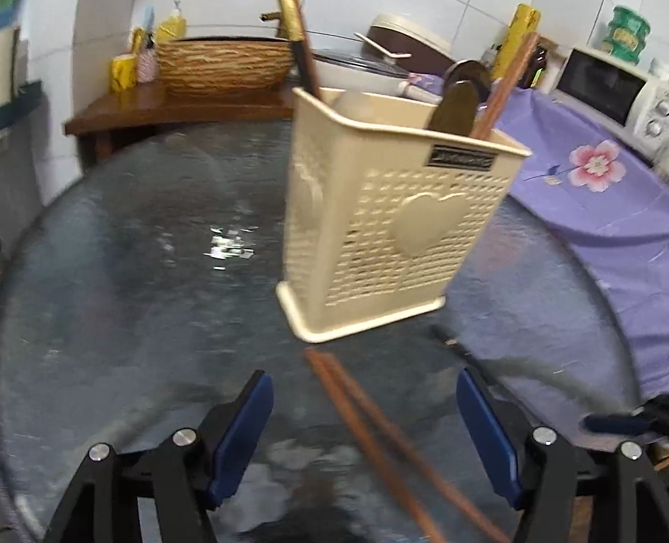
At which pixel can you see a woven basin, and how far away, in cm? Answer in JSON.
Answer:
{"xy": [225, 64], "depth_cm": 58.3}

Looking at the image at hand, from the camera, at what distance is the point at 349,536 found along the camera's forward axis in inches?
5.20

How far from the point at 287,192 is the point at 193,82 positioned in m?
0.497

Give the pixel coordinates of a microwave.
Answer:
(614, 89)

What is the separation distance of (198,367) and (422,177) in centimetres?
18.1

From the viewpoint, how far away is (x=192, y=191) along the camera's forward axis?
0.353 m

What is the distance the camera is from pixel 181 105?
1.977ft

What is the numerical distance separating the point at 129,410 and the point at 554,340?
380 mm

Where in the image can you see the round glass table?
(118,259)

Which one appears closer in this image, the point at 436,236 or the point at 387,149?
the point at 387,149

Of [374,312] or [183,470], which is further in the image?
[374,312]

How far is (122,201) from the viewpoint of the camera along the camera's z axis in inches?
12.49

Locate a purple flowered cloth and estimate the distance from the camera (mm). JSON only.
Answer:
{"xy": [631, 227], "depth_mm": 479}

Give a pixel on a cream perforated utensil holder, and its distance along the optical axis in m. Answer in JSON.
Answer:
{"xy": [393, 216], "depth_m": 0.169}

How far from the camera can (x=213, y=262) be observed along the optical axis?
0.272 metres

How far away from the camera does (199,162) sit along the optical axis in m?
0.411

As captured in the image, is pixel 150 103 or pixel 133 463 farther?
pixel 150 103

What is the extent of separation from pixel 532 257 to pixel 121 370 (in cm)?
48.0

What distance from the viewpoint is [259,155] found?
1.483 ft

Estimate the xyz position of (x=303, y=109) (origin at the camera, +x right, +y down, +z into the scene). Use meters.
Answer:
(-0.017, -0.082, 0.149)

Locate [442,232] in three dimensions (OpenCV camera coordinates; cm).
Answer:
(6.9, -2.5, 19.9)

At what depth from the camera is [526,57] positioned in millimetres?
178
